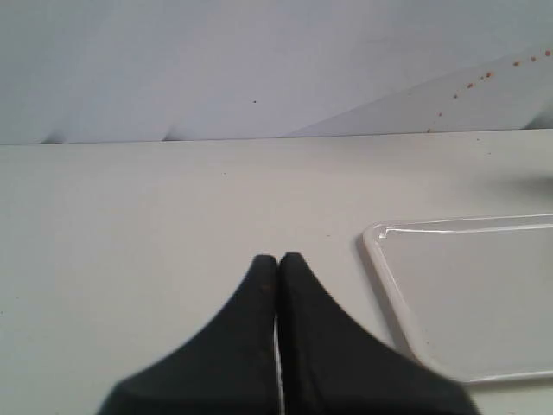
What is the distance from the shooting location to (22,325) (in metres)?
0.338

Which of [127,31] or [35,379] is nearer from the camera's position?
[35,379]

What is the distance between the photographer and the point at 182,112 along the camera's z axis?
0.636m

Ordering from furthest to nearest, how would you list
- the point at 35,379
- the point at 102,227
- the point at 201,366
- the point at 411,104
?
the point at 411,104 > the point at 102,227 > the point at 35,379 > the point at 201,366

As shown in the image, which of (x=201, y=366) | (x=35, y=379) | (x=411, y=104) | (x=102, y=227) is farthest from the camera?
(x=411, y=104)

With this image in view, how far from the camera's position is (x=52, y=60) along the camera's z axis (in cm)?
58.1

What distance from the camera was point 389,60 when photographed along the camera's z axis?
0.605 m

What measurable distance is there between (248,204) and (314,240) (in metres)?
0.101

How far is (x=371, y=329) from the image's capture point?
0.329m

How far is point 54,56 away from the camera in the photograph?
1.898 feet

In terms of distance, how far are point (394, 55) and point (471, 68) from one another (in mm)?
119

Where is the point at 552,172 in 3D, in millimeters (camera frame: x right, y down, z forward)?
(358, -20, 555)

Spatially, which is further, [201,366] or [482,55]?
[482,55]

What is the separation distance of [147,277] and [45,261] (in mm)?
106

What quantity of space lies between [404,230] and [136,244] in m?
0.274

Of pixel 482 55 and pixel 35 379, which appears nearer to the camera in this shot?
pixel 35 379

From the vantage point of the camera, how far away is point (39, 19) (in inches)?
21.64

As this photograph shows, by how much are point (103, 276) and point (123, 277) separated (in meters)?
0.019

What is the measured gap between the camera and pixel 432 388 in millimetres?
60

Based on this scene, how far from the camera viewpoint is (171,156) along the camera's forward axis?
0.614 m

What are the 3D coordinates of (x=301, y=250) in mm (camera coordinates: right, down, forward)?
(26, 61, 418)

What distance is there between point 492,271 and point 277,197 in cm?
23.6

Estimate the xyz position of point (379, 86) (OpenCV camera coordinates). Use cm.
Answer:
(15.4, -14.9, 62.6)
